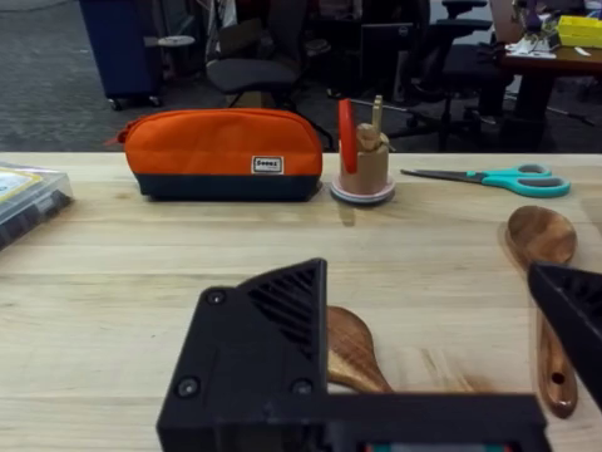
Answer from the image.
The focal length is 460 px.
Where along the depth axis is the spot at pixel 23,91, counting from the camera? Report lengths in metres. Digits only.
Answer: 3.729
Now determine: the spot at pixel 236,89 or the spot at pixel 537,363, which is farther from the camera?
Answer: spot at pixel 236,89
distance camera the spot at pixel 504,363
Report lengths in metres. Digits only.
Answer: 0.354
